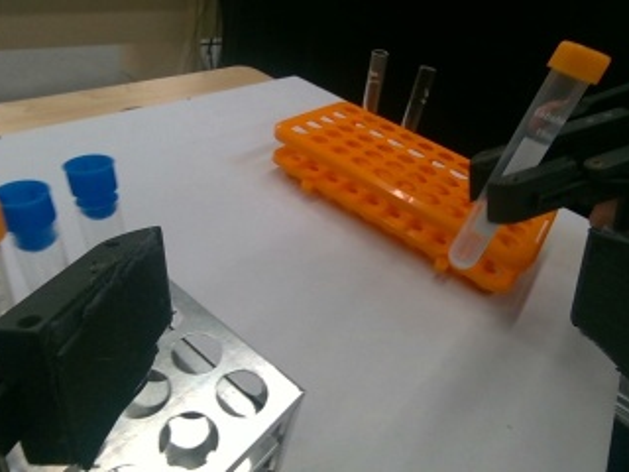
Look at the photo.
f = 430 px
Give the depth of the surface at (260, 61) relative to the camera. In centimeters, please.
143.8 centimeters.
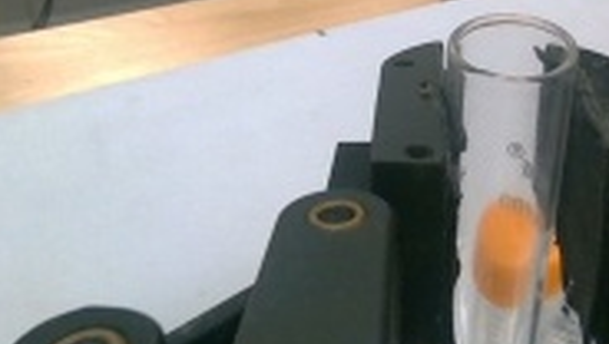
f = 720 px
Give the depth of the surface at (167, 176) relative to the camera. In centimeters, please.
34.3 centimeters.
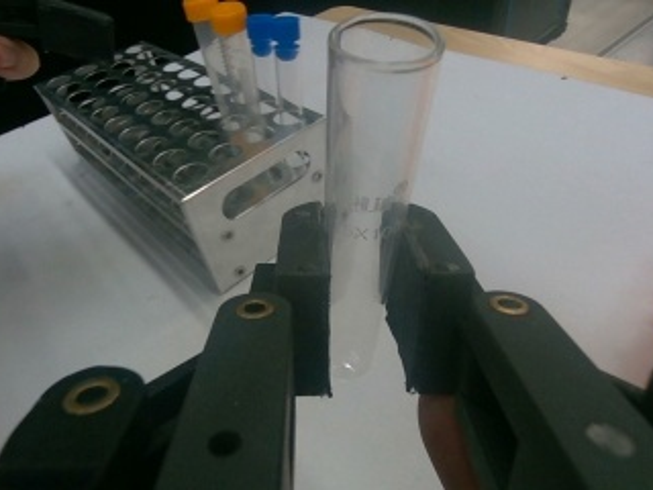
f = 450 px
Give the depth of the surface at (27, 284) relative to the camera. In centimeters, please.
29.9 centimeters.
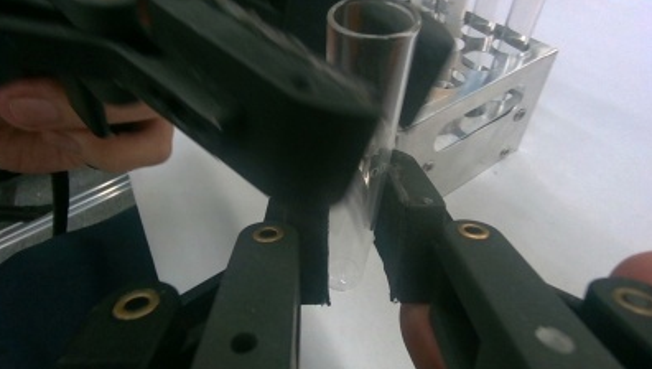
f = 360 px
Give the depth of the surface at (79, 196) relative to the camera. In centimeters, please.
109.9 centimeters.
